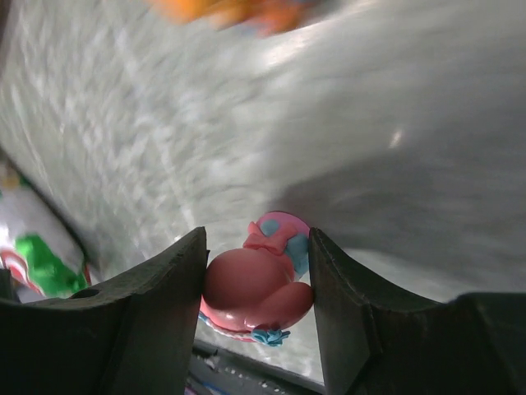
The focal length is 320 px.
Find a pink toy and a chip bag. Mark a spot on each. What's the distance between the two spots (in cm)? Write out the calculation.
Pink toy: at (255, 298), depth ≈ 12.5 cm
Chip bag: at (41, 254), depth ≈ 38.6 cm
Gap across the image ≈ 27.2 cm
Depth gap = 38.6 - 12.5 = 26.1 cm
Distance = √(gap across the image² + depth gap²) = √(27.2² + 26.1²) = 37.7 cm
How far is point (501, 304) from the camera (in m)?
0.033
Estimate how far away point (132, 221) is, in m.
0.290
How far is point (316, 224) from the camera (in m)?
0.152
